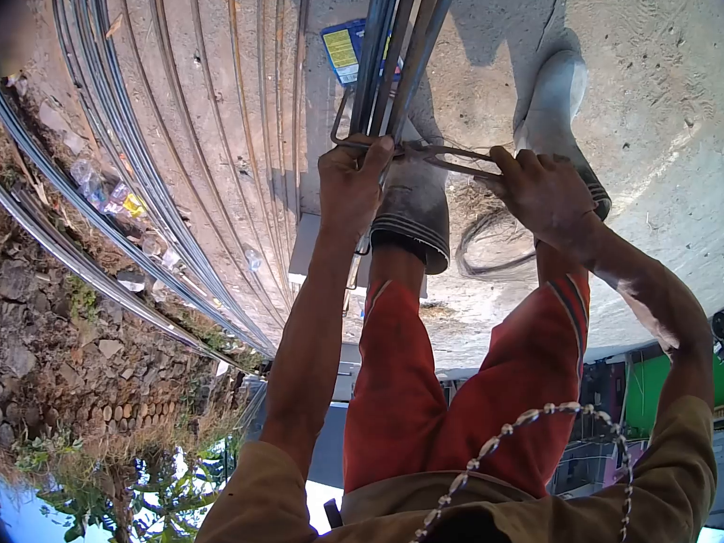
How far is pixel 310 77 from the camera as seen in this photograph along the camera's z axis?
451 mm

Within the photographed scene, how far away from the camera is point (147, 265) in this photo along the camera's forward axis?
4.356 feet

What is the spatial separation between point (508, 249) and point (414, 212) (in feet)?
2.312

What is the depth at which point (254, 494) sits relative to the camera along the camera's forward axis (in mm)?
160

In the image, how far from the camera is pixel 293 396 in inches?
10.74

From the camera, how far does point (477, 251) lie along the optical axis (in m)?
1.031

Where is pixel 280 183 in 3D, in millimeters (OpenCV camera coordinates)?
(-217, -235, 736)

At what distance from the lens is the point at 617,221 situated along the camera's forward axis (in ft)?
2.238

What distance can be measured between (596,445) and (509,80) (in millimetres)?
8597

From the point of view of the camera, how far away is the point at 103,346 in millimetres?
1573

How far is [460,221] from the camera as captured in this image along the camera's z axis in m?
0.927

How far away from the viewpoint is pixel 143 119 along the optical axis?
50.3cm

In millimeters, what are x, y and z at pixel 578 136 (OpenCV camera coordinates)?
(478, -302, 464)

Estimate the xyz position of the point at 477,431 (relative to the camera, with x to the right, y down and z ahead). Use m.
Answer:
(0.155, 0.218, 0.331)
